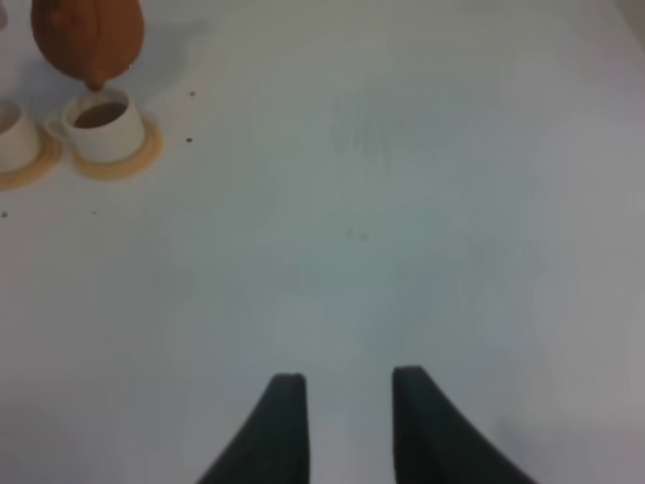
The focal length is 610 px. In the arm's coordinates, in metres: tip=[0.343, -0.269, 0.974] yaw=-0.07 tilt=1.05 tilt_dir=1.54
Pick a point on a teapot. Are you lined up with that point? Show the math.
Teapot: at (86, 34)
Spot straight below the gripper: below the image
Gap right in the image ≈ -0.170 m
Gap up in the image ≈ 0.316 m
Image right, in the arm's axes = (cos(yaw), sin(yaw)) = (cos(-0.07), sin(-0.07)) = (0.998, -0.070)
Image up, in the arm's axes = (-sin(yaw), cos(yaw)) = (0.070, 0.998)
Move = gap right × image right + gap up × image up = -0.170 × (0.998, -0.070) + 0.316 × (0.070, 0.998) = (-0.148, 0.327) m
Goal = tip + move = (0.343, -0.269) + (-0.148, 0.327) = (0.195, 0.058) m
Length of the move = √((-0.148)² + 0.327²) = 0.359 m
Lined up (within 0.02 m)? 0.359 ≥ 0.02, so no
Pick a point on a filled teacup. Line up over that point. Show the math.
Filled teacup: at (102, 123)
Spot straight below the gripper: below the image
Gap right in the image ≈ -0.183 m
Gap up in the image ≈ 0.312 m
Image right, in the arm's axes = (cos(yaw), sin(yaw)) = (cos(-0.07), sin(-0.07)) = (0.998, -0.070)
Image up, in the arm's axes = (-sin(yaw), cos(yaw)) = (0.070, 0.998)
Move = gap right × image right + gap up × image up = -0.183 × (0.998, -0.070) + 0.312 × (0.070, 0.998) = (-0.161, 0.324) m
Goal = tip + move = (0.343, -0.269) + (-0.161, 0.324) = (0.182, 0.055) m
Length of the move = √((-0.161)² + 0.324²) = 0.362 m
Lined up before the move (within 0.02 m)? 0.362 ≥ 0.02, so no
